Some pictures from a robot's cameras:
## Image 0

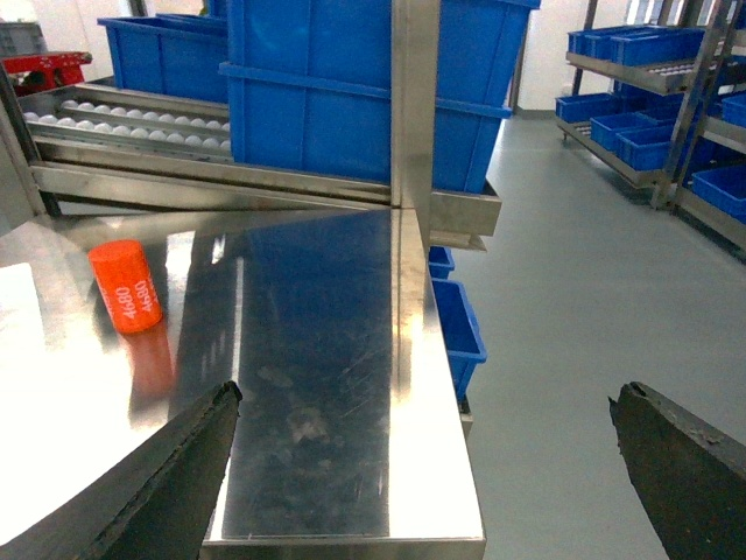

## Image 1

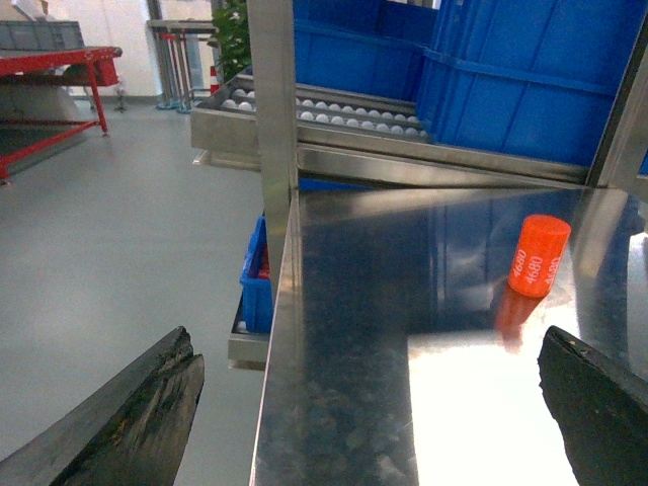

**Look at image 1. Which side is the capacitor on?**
right

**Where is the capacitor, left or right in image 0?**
left

